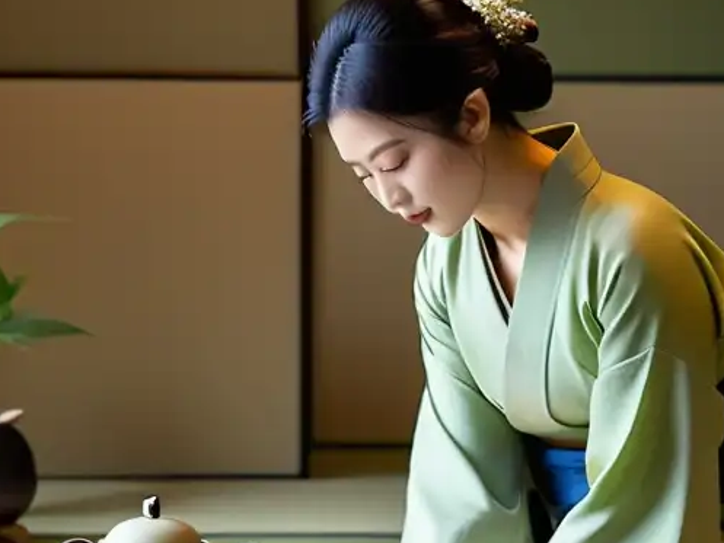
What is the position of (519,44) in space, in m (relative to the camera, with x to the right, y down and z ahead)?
(0.21, -0.30, 2.45)

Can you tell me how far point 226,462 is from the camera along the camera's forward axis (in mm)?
4803

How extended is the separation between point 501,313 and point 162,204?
7.80ft

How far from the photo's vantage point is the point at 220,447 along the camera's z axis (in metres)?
4.80

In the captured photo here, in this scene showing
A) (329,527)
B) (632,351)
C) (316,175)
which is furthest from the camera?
(316,175)

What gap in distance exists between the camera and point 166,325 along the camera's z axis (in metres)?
4.80

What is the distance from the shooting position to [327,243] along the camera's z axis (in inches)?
197

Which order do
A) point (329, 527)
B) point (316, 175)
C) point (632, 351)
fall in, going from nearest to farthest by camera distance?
point (632, 351) → point (329, 527) → point (316, 175)

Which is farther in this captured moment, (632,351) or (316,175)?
(316,175)

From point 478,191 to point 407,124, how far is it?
16 cm

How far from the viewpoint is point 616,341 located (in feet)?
7.66

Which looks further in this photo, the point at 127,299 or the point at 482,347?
the point at 127,299

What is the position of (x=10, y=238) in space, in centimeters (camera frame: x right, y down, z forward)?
(-89, -8, 479)

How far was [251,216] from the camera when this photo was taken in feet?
15.7

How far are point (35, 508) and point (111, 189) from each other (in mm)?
865

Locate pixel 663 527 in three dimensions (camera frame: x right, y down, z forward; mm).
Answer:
(376, 319, 2316)

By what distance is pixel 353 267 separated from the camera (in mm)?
4998

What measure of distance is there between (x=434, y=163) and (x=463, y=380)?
394 millimetres

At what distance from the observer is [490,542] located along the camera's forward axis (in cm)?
258

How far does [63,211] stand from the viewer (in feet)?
15.6

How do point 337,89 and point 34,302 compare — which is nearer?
point 337,89

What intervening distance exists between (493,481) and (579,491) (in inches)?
5.0

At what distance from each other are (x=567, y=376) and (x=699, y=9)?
2.57 metres
